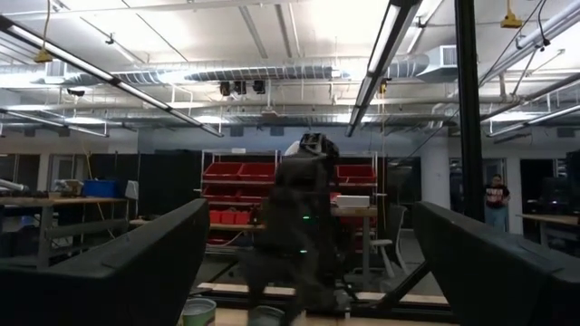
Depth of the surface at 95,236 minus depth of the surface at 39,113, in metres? -1.40
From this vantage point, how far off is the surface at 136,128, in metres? 5.37
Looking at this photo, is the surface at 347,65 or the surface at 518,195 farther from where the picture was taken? surface at 518,195
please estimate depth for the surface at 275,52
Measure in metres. 3.76
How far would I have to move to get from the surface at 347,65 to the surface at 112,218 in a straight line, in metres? 3.54
